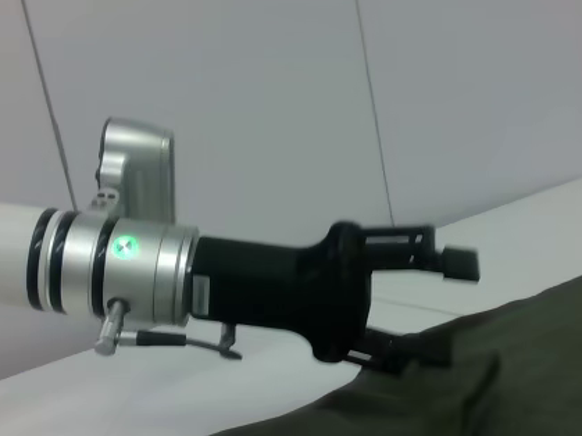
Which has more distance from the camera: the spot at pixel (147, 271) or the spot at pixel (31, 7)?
the spot at pixel (31, 7)
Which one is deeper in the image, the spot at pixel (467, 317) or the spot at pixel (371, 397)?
the spot at pixel (467, 317)
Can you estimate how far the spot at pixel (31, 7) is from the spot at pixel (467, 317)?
20.1in
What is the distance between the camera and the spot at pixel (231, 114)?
37.5in
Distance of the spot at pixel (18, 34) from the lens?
32.6in
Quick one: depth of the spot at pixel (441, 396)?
21.2in
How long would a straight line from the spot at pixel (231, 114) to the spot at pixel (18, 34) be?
9.6in
